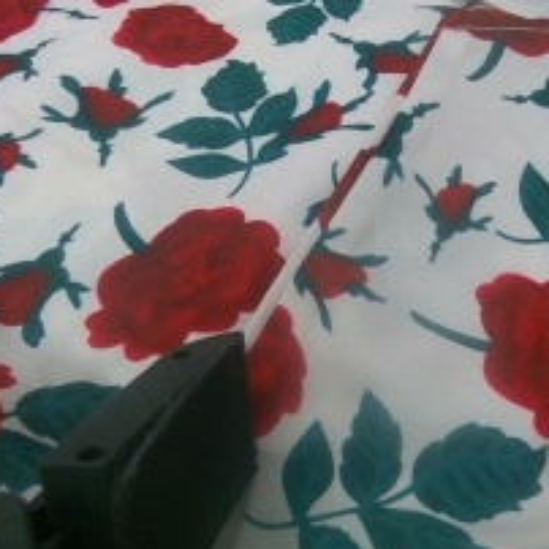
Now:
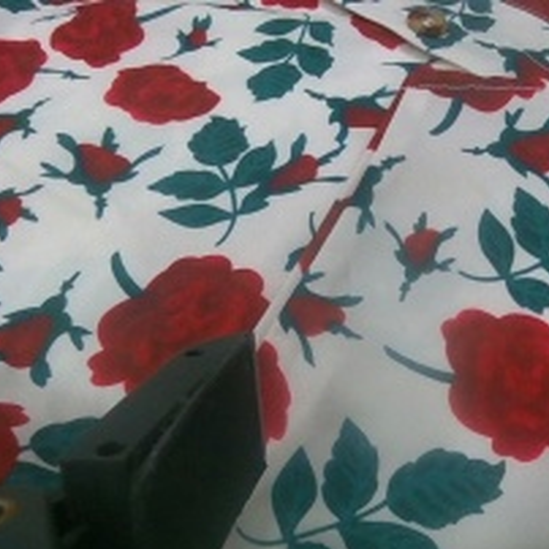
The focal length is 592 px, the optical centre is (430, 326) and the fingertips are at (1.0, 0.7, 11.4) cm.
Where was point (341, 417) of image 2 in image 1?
[361, 388]
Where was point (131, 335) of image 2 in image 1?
[133, 293]
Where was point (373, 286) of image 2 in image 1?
[400, 245]
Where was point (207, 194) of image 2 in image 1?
[222, 142]
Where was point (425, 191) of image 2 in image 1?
[460, 142]
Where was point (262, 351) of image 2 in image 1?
[274, 318]
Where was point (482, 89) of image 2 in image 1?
[527, 31]
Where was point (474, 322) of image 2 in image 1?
[512, 287]
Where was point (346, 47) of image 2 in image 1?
out of view
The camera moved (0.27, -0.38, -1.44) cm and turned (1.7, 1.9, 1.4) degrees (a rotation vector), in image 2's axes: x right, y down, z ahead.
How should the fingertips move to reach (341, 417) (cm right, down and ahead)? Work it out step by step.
In image 1: (361, 388)
Lens distortion: small
With the camera's turn undone = (361, 388) rotated by (-1.7, -1.9, -1.4) degrees = (342, 408)
Parallax in y = 408 - 417 = -9 px, too small to triangulate
Depth by eye ~ 11.9 cm
Right of the camera = (x - centre x) * depth / focal length = (341 - 430) * 11.9 / 592 = -1.8 cm
Down from the camera = (y - centre y) * depth / focal length = (417 - 326) * 11.9 / 592 = 1.8 cm
From the fingertips = (right, down, depth) - fingertips = (-1.8, 1.8, 11.9) - (1.0, 0.7, 11.4) = (-2.8, 1.1, 0.5) cm
Between the fingers? maybe
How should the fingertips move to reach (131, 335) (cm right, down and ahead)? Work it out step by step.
In image 1: (133, 293)
Lens distortion: small
With the camera's turn undone = (133, 293) rotated by (-1.7, -1.9, -1.4) degrees = (108, 318)
Parallax in x = 108 - 131 = -23 px
Pixels from centre = 108 - 430 = -322 px
Depth = (focal length * move right - pixels from centre * move ahead) / parallax = (592 * 0.27 - (-322) * (-1.44)) / (-23) = (159.84 - 463.68) / (-23) = -303.84 / (-23) = 13.2 cm
Right of the camera = (x - centre x) * depth / focal length = (131 - 430) * 13.2 / 592 = -6.7 cm
Down from the camera = (y - centre y) * depth / focal length = (335 - 326) * 13.2 / 592 = 0.2 cm
From the fingertips = (right, down, depth) - fingertips = (-6.7, 0.2, 13.2) - (1.0, 0.7, 11.4) = (-7.7, -0.5, 1.8) cm
Between the fingers? no
